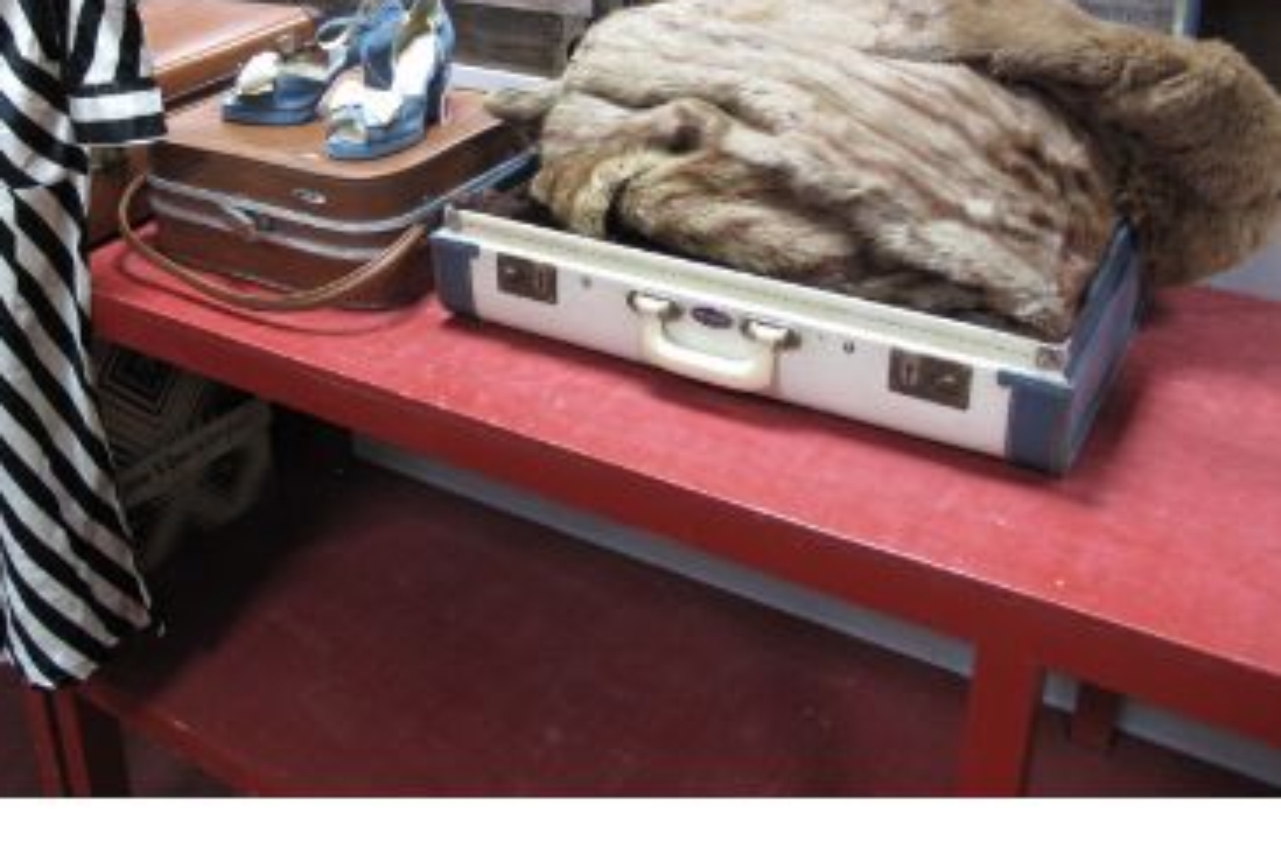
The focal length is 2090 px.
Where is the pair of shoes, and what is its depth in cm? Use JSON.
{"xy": [306, 68], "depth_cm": 213.1}
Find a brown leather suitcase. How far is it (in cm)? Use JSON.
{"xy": [316, 204], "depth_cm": 195.7}
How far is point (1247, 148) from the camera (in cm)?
180.1
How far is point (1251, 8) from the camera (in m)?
1.978
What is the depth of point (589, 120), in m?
1.899
